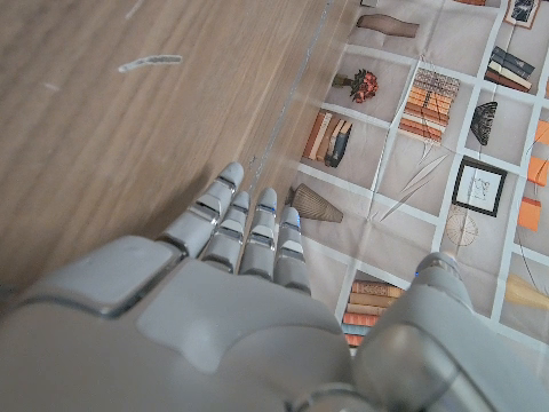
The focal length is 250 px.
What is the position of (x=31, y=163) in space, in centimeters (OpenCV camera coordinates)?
(-7.6, -1.2, 8.1)

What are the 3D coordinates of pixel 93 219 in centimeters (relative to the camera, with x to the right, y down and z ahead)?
(-7.7, 0.5, 10.9)

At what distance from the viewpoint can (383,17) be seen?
70.8 centimetres

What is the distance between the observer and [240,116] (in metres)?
0.216

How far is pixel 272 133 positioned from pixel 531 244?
1.987 feet

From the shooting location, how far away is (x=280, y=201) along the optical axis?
1.718ft

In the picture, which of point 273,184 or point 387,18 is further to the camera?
point 387,18

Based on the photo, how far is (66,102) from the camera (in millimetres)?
86

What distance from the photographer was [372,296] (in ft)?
1.716

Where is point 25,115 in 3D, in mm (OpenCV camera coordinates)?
(-72, -24, 76)

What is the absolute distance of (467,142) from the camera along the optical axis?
0.595 metres

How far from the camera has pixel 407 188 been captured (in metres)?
0.578

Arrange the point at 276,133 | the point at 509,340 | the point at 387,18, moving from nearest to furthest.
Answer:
the point at 276,133 → the point at 509,340 → the point at 387,18

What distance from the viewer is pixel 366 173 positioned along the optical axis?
0.595 meters

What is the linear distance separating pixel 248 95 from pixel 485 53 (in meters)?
0.758

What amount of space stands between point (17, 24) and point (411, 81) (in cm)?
75.2

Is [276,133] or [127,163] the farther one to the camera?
[276,133]

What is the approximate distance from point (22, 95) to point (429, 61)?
81.3cm

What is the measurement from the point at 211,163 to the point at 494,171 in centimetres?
66.9

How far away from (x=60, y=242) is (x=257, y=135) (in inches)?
7.96

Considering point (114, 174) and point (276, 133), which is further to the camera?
point (276, 133)

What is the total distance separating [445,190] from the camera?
57.0 cm

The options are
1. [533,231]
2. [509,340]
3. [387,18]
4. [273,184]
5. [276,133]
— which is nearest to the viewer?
[276,133]
